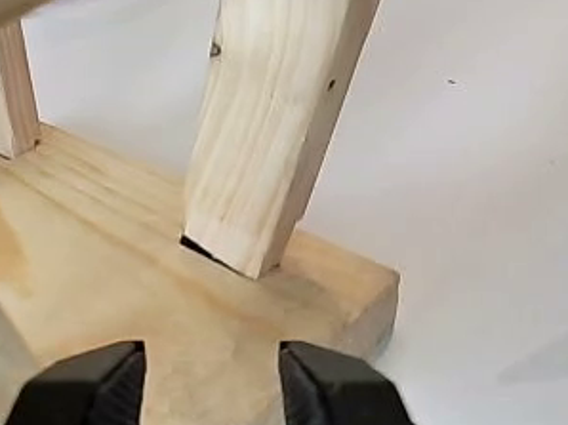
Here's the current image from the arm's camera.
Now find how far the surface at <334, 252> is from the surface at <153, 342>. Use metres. about 0.069 m
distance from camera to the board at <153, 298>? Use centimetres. about 17.8 cm
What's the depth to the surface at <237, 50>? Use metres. about 0.164 m
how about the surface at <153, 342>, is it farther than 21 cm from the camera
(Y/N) N
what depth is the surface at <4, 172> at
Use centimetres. about 24.4 cm
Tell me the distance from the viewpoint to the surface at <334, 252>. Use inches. about 7.8 in
